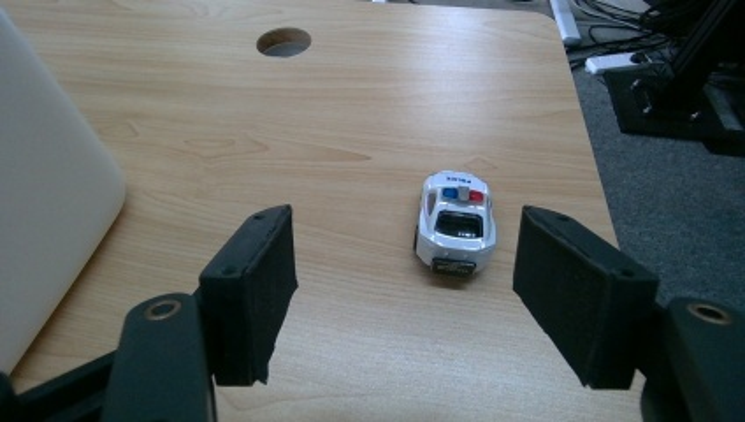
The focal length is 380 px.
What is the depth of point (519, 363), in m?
0.181
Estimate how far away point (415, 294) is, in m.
0.202
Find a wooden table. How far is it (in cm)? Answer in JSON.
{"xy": [264, 132], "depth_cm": 27.7}
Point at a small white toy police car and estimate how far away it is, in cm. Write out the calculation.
Location: (455, 222)
Edges: (421, 217), (495, 230)
Span in the image = sqrt((495 - 421)**2 + (230 - 217)**2) = 75 px
Actual span ~ 3.8 cm
Depth = focal length * actual span / span in the image = 380 * 3.8 / 75 = 19.3 cm
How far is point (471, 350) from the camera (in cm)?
18.5
